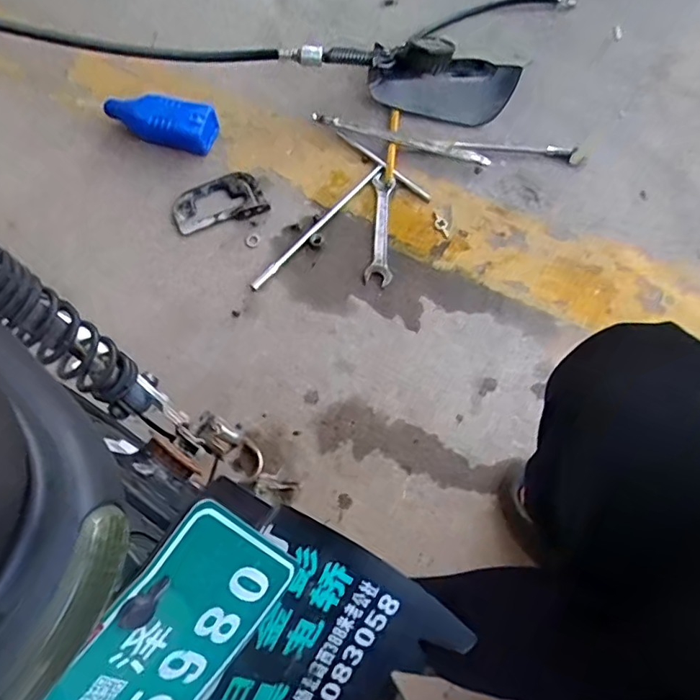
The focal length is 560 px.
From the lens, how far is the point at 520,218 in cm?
88.5

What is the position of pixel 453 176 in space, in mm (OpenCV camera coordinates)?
(159, -270, 891)

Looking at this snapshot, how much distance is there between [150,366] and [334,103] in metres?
0.51

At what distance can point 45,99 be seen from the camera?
90.1 cm

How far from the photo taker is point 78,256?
82.5 cm

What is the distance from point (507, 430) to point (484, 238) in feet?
0.97

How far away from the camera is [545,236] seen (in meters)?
0.86

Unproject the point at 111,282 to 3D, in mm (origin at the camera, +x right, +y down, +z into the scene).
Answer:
(-360, -101, 823)

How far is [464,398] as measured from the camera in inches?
30.55

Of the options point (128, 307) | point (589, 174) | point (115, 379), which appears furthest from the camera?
point (589, 174)

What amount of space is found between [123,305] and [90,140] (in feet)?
0.95

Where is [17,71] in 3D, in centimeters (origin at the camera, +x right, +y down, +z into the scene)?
(-57.4, -48.0, 94.6)

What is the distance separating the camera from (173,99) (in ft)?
2.87

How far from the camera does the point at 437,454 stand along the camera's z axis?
75.1cm

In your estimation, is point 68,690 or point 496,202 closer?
point 68,690

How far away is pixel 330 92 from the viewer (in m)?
0.91

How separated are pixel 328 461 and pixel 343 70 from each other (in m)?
0.61

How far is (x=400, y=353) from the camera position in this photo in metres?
0.80

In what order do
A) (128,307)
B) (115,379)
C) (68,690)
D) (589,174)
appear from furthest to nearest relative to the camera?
(589,174) > (128,307) > (115,379) > (68,690)

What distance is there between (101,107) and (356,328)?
0.55 meters

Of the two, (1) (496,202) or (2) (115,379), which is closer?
(2) (115,379)

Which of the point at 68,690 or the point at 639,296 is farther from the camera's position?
the point at 639,296

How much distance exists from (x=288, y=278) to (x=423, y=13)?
0.59 m
